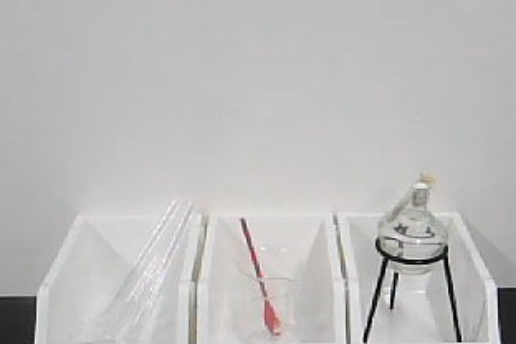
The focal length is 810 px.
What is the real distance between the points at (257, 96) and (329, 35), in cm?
11.0
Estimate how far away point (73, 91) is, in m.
0.942
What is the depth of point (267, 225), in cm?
101.1
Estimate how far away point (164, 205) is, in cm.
100.7
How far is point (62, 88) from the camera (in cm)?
94.0
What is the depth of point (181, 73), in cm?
93.9
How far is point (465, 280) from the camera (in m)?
0.918
